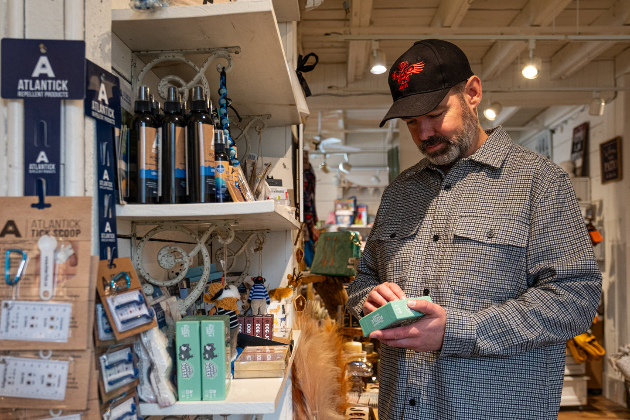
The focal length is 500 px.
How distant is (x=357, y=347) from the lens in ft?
9.36

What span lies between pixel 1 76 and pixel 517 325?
1253 mm

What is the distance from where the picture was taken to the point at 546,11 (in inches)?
155

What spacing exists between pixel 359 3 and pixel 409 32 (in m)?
0.87

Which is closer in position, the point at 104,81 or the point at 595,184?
the point at 104,81

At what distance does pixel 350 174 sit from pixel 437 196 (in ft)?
30.6

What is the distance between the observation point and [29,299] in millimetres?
876

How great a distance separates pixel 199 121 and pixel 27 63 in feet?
1.12

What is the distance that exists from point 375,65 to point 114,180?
3.45 m

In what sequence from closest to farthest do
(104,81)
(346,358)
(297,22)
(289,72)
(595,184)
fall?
(104,81) → (289,72) → (346,358) → (297,22) → (595,184)

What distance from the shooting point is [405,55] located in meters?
1.58

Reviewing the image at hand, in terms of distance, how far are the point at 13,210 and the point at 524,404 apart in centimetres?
128

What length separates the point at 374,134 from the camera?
33.2ft

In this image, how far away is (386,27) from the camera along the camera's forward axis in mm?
4598

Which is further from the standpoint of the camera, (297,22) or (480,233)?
(297,22)

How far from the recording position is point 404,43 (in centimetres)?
502

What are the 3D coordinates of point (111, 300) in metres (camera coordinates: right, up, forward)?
(-0.38, -0.17, 0.94)

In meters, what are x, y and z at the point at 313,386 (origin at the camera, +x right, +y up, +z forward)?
(0.00, -0.67, 1.90)

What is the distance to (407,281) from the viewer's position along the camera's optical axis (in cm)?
148

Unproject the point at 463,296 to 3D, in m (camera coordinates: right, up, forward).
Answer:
(0.40, -0.24, 1.36)

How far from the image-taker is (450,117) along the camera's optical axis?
1492 mm

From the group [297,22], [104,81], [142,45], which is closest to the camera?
[104,81]
